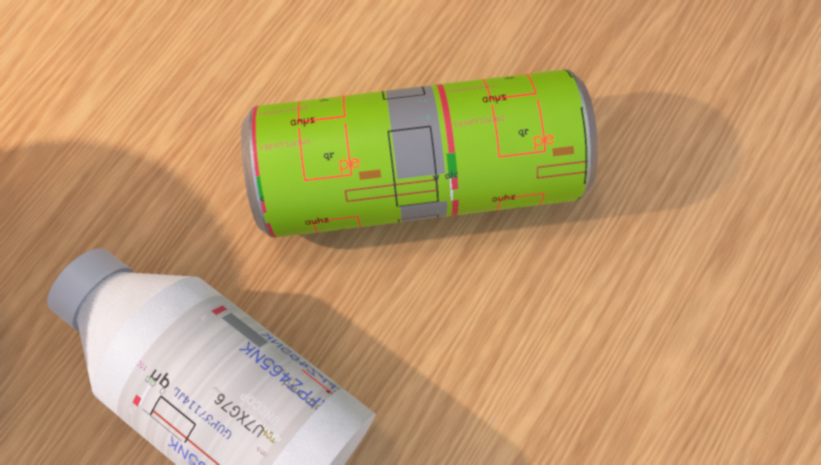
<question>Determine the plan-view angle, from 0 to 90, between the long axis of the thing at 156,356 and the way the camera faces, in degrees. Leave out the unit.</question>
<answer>51</answer>
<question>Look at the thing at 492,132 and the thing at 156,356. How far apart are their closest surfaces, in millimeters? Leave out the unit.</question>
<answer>29</answer>
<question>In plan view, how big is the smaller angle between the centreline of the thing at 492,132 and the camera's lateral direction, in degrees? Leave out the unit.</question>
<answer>7</answer>
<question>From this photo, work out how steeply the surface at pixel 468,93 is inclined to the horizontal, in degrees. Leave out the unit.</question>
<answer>29</answer>
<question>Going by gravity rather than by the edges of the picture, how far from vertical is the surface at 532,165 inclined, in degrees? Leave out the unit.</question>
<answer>47</answer>
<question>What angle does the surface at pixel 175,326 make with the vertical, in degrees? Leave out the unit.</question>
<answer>70</answer>
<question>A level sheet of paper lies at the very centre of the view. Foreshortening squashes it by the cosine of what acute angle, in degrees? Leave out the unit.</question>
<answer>17</answer>
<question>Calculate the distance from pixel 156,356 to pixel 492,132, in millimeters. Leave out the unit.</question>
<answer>143</answer>
